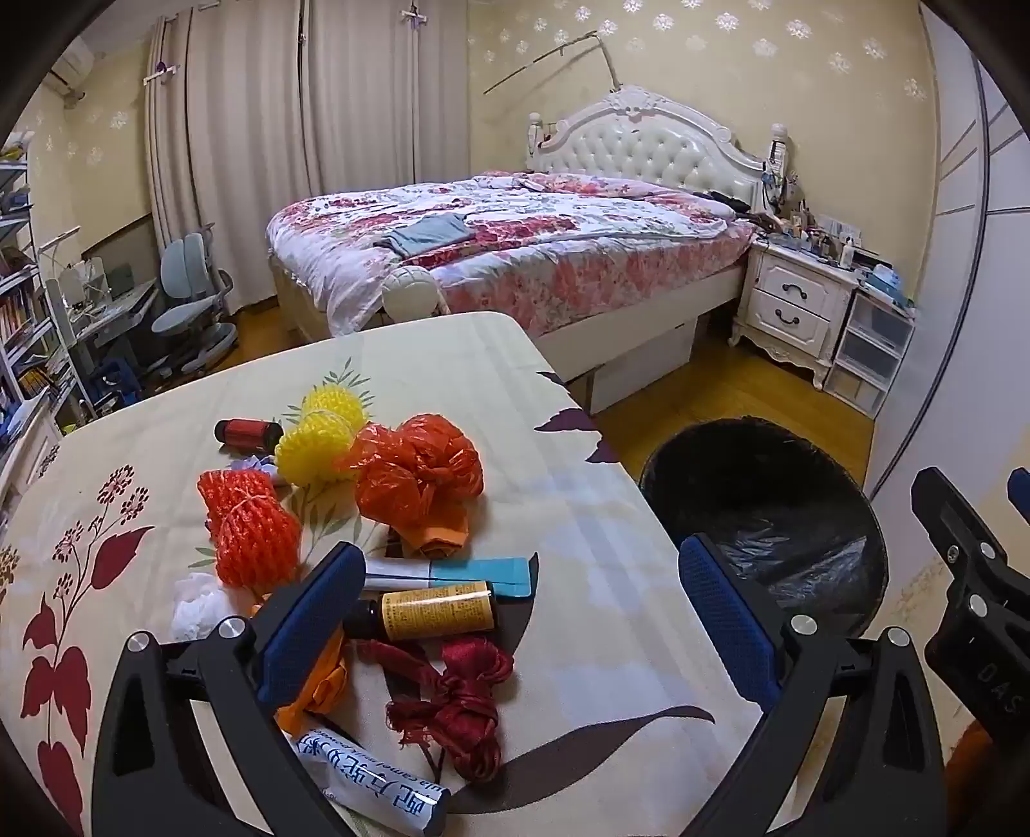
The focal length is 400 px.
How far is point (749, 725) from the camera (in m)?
0.124
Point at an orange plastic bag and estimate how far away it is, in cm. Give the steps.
Pixel: (420, 463)
Endpoints: (355, 491), (468, 439)
Size in pixels = sqrt((468 - 355)**2 + (491 - 439)**2) = 124 px
Real size ~ 6.6 cm
Depth = focal length * real size / size in pixels = 400 * 6.6 / 124 = 21.3 cm
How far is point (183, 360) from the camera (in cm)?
167.3
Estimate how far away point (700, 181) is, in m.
1.689
